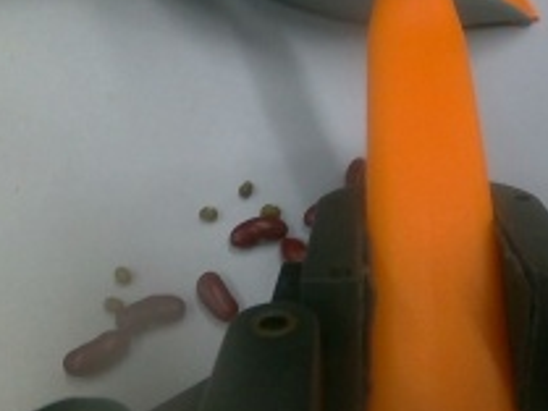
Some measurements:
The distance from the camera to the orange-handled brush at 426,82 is 89 millimeters.
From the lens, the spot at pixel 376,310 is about 81 millimeters away.
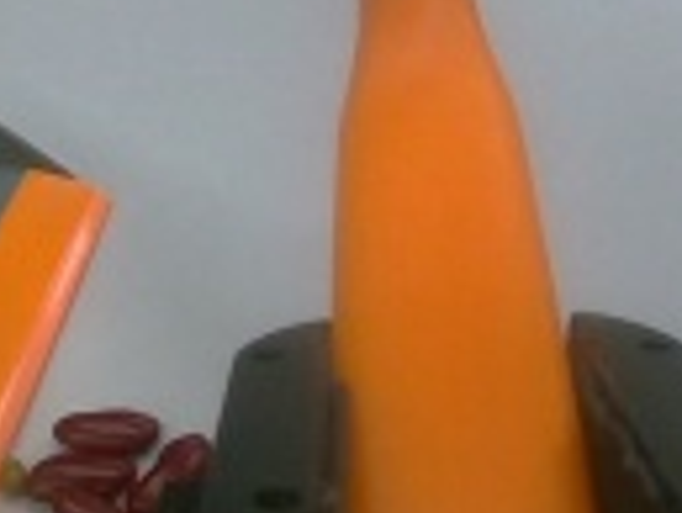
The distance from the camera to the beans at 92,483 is 173 millimeters.
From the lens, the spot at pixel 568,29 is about 280 millimeters away.
